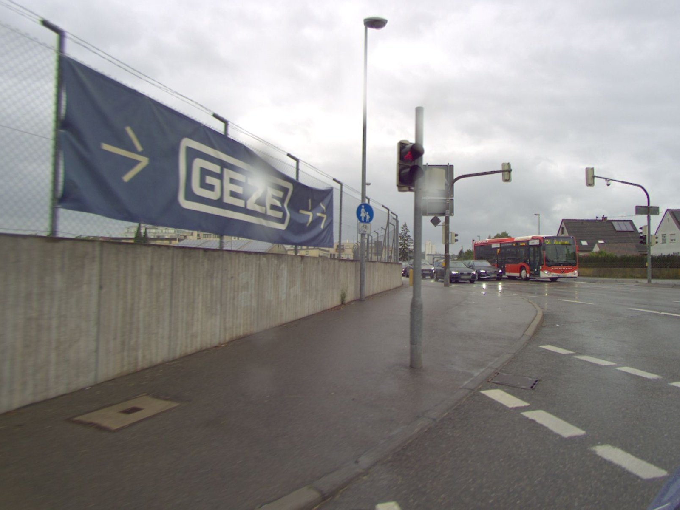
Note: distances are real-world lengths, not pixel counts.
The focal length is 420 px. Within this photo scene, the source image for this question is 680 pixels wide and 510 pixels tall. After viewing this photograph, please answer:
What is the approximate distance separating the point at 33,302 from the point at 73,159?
4.58ft

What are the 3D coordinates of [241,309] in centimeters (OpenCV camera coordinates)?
(-156, 84, 679)

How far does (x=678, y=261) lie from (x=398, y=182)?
4432 cm

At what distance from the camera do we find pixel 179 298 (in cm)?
554

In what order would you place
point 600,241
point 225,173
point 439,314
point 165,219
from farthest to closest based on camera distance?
point 600,241, point 439,314, point 225,173, point 165,219

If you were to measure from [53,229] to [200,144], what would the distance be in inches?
96.3

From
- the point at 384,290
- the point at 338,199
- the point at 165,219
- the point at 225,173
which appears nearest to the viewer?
the point at 165,219

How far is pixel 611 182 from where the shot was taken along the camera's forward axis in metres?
23.0

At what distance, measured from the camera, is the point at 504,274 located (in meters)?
29.7

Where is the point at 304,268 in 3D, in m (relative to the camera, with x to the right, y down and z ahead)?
(-0.74, 0.28, 8.85)

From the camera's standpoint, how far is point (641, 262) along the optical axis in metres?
40.0

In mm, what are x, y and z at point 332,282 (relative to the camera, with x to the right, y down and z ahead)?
(-184, 649, 10264)

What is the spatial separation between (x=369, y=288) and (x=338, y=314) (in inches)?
157

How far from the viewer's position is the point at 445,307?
10407mm

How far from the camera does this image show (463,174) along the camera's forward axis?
21770 millimetres

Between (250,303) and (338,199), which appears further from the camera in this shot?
(338,199)

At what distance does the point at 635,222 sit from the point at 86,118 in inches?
3625

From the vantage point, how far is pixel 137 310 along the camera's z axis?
494 centimetres

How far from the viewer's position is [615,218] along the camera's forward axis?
7710cm

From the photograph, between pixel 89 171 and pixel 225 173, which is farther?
pixel 225 173

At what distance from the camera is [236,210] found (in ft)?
22.4

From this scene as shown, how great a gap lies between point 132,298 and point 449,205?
61.9 ft
